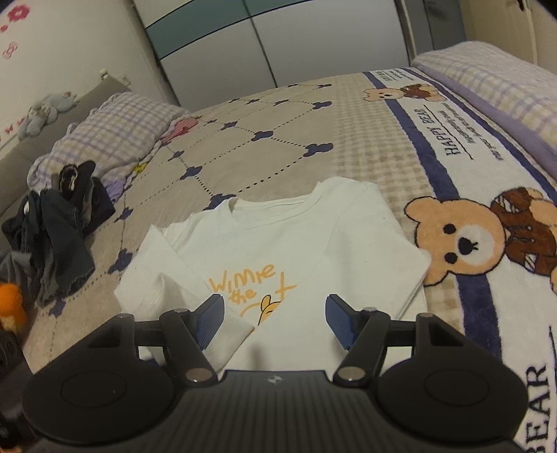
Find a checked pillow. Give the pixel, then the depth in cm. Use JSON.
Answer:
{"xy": [114, 135], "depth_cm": 78.0}

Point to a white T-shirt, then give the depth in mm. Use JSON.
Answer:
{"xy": [296, 244], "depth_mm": 291}

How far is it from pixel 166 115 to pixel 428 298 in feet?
3.773

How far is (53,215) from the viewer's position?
1.436 feet

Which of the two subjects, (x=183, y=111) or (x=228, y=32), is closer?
(x=183, y=111)

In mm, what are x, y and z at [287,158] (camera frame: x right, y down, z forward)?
(25, -150, 485)

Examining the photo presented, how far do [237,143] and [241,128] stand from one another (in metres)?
0.116

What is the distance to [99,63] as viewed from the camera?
1.037 meters

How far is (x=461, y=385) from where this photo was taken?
0.138ft

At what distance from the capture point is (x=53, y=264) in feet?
1.447

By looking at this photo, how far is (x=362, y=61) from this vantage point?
1.221 m

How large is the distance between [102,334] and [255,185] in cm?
39.7

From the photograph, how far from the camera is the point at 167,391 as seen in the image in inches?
1.87

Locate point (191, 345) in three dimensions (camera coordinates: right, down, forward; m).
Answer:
(-0.025, 0.033, 0.072)

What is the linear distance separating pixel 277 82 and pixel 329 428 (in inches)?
68.73

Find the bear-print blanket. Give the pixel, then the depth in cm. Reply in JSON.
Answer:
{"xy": [470, 244], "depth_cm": 20.9}

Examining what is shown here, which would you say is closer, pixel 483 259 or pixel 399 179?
pixel 483 259

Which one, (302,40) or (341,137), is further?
(302,40)

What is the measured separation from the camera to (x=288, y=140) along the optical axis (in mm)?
555

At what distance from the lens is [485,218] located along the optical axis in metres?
0.219
